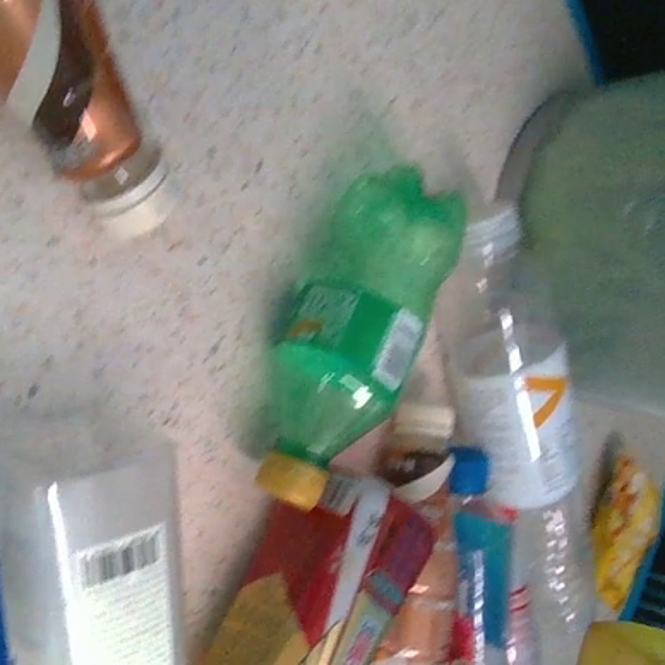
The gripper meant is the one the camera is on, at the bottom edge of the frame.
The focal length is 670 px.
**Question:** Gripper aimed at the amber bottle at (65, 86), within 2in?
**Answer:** No.

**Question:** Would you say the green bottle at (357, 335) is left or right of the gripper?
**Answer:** Right.

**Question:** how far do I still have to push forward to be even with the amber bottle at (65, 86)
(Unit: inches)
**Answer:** 5.9in.

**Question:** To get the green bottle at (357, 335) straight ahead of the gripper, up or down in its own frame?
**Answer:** Down.

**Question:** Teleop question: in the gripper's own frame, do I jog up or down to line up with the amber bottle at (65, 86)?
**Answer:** Up.

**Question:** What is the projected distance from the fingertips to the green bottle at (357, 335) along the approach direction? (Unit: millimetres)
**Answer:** 198mm.

